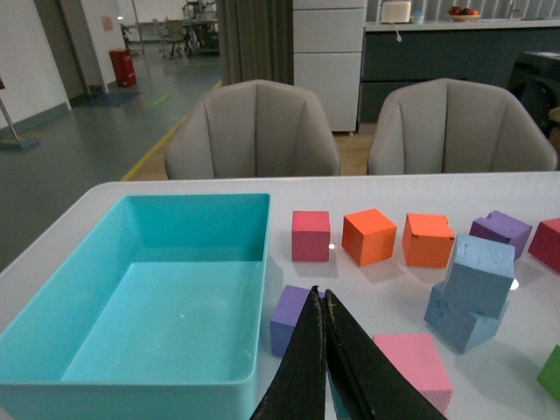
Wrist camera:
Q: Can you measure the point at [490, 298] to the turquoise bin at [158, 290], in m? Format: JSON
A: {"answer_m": 0.423}
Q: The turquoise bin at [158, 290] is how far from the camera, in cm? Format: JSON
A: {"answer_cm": 50.7}
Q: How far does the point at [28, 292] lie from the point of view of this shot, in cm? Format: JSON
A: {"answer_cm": 51.2}
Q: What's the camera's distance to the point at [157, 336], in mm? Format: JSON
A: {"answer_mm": 436}
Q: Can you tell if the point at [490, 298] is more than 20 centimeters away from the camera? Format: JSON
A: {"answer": true}
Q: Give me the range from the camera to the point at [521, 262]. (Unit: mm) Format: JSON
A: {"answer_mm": 542}
